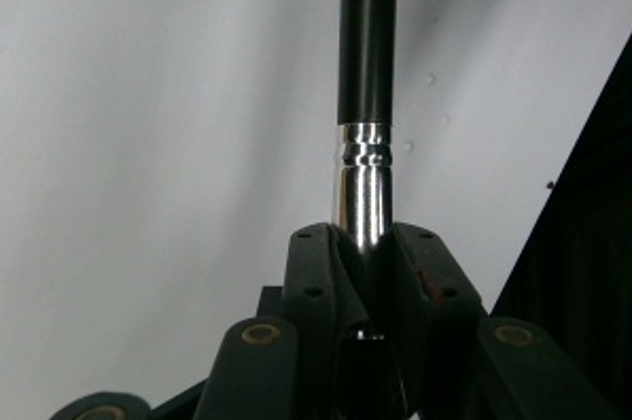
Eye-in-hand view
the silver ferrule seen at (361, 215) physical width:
1.0 cm.
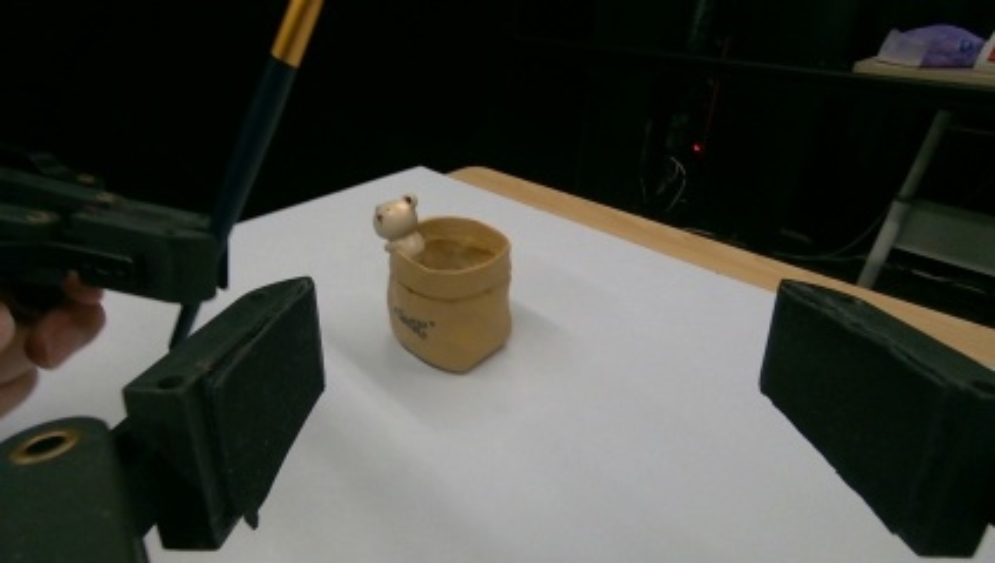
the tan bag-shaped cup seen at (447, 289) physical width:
7.6 cm.
